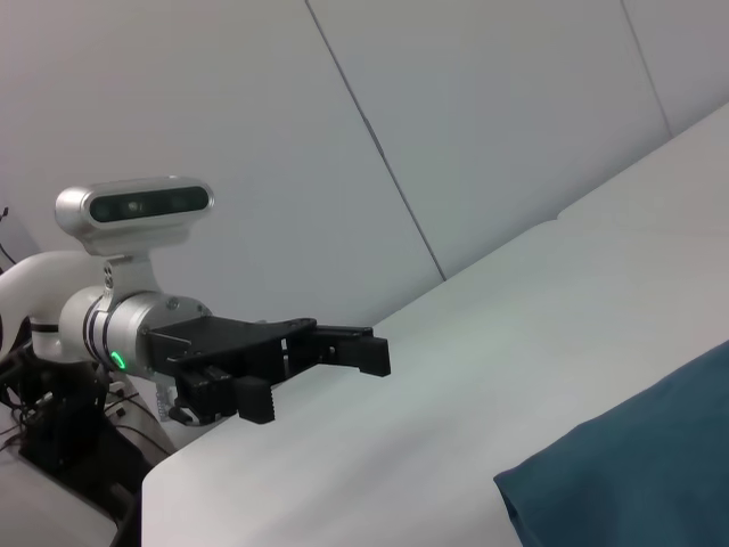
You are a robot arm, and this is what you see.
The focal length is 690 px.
Of the spot at (587,59) and the spot at (663,490), the one sitting further away is the spot at (587,59).
The spot at (477,336) sits 69.4 centimeters from the camera.
The spot at (173,267) lies at roughly 81.0 centimeters from the camera.
Between the spot at (563,292) and the spot at (294,509), the nearer to the camera turns out to be the spot at (294,509).
Relative to the camera, the spot at (324,496) sits at a depth of 56.3 centimeters.
Going straight from the spot at (294,509) to the spot at (663,490) covers 29.6 centimeters.
